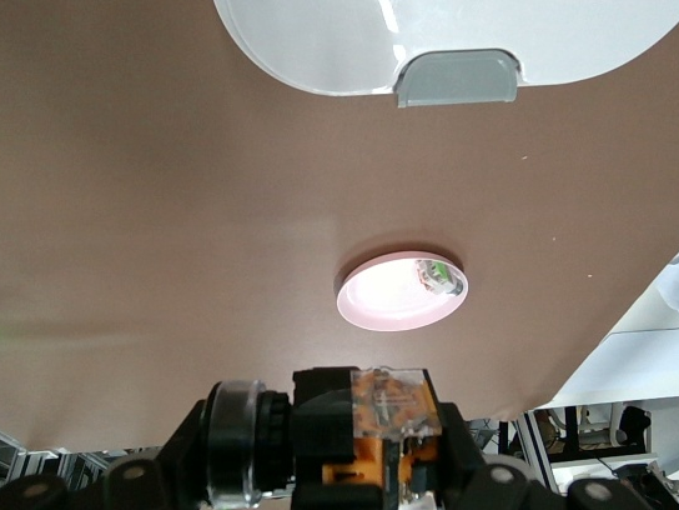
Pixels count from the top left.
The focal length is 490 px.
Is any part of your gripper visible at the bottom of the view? Yes, part of my gripper shows along the bottom edge.
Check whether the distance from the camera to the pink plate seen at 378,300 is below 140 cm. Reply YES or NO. YES
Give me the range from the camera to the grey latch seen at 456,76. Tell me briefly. Roughly 24.6 cm.
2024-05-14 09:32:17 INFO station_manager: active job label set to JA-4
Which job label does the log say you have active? The active job label is JA-4.
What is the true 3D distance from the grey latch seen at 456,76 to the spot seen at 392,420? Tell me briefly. ~18.5 cm
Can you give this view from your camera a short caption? Gripper facing a small round dish on a table
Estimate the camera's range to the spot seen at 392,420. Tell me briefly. Depth: 12.9 cm.
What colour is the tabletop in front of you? The tabletop is brown.
